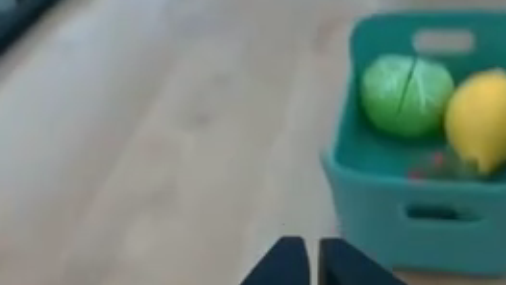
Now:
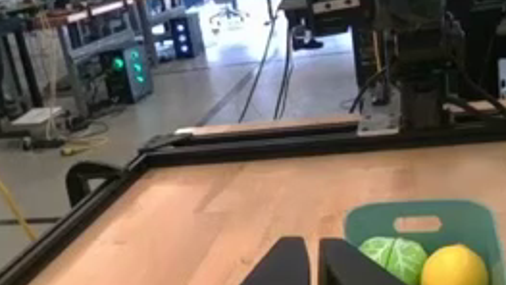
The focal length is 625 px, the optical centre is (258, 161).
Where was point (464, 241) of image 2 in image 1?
[504, 66]
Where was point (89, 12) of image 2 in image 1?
out of view
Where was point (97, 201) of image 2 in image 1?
out of view
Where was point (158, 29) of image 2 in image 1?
out of view
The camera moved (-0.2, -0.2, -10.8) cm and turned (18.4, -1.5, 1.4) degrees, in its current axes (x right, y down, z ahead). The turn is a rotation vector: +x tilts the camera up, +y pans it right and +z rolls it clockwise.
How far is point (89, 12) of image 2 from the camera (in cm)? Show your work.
In image 1: out of view, so can't triangulate
Estimated depth ≈ 484.6 cm
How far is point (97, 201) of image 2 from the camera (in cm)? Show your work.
In image 1: out of view, so can't triangulate
Estimated depth ≈ 72.2 cm
